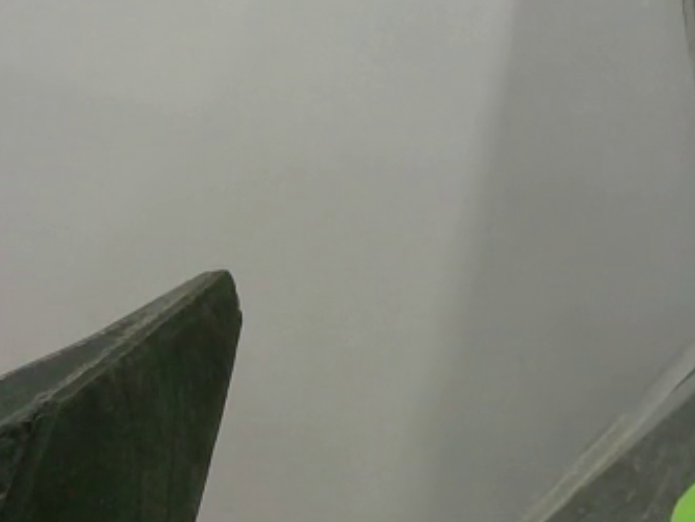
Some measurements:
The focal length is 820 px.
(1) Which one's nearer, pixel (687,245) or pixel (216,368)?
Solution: pixel (216,368)
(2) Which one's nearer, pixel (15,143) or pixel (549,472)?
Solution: pixel (15,143)
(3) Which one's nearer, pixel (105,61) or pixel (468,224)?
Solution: pixel (105,61)
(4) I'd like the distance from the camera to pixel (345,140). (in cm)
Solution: ~60.2 centimeters
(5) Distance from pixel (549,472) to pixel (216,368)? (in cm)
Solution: ~73.9 centimeters
